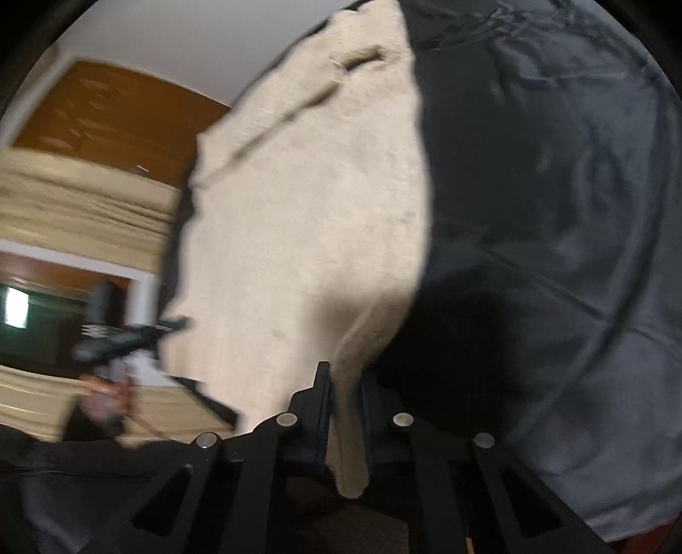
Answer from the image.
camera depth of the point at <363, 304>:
12.5 cm
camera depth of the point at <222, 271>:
23.3 cm
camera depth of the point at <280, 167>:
18.3 cm
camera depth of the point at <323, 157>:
15.3 cm
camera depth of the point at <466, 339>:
9.3 cm
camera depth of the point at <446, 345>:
9.8 cm
